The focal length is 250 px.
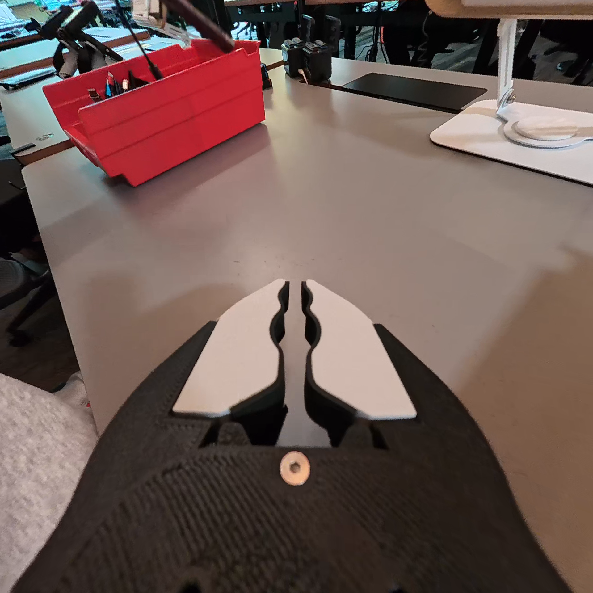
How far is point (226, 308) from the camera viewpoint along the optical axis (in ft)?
0.738

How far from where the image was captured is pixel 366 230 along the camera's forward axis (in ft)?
0.858

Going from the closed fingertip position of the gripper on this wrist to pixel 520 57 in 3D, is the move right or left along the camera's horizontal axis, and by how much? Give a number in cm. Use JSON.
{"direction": "right", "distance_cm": 123.3}

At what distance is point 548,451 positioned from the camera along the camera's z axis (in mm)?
138

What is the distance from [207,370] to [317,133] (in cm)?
44.6

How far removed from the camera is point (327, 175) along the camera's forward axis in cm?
33.1

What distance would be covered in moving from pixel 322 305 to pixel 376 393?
0.045 meters

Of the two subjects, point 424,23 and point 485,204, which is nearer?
point 485,204

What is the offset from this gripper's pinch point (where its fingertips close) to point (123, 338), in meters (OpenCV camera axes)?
(-0.152, 0.044, 0.073)

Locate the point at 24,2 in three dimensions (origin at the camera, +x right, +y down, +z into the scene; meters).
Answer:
(-4.010, -4.343, 3.669)

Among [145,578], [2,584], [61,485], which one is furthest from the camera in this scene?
[61,485]

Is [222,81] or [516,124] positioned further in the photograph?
[222,81]

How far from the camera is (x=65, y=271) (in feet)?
0.925

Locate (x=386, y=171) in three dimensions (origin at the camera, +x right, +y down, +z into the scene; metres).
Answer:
(0.116, -0.160, 0.320)

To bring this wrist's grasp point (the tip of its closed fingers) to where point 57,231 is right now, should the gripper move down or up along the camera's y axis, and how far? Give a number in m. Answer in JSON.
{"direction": "up", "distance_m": 0.080}

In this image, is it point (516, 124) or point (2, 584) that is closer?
point (2, 584)

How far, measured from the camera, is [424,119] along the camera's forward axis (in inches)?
15.48

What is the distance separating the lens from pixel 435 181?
295 mm

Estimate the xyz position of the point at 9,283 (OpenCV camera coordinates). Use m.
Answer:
(-0.294, -0.013, 0.255)

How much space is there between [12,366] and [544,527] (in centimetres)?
167.4

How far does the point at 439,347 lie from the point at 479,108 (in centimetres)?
42.1

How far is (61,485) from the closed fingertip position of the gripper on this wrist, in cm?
19.6

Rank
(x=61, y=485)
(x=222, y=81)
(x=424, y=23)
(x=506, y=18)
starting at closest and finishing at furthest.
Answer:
(x=61, y=485) → (x=506, y=18) → (x=222, y=81) → (x=424, y=23)

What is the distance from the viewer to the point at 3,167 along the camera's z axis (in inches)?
34.97

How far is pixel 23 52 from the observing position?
143.2 centimetres

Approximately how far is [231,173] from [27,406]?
0.337 meters

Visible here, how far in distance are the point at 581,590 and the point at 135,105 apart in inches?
21.13
